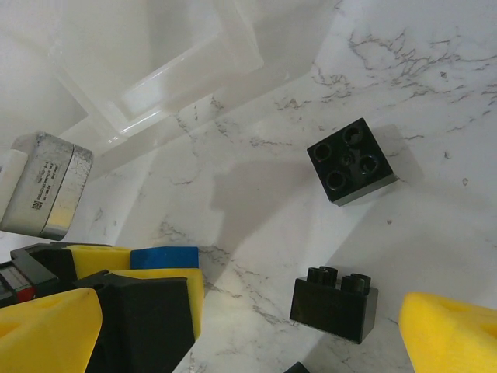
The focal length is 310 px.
### How far do the fingertips need to slide left or right to match up with the labelled metal block near [46, 187]? I need it in centimetres.
8.2cm to the left.

### To get the tool pointing straight at the black four-stud brick near [353, 162], which way do I go and by how much? I need it in centimetres.
4.9cm to the right and 2.2cm up.

### How far must the jaws travel forward to reach the level of the labelled metal block near [46, 187]? I need it in centimetres.
4.0cm.

### If we only count the gripper's forward direction, how far is the black four-stud brick near [353, 162] from the fingertips? I need it in centimetres.
6.9cm.

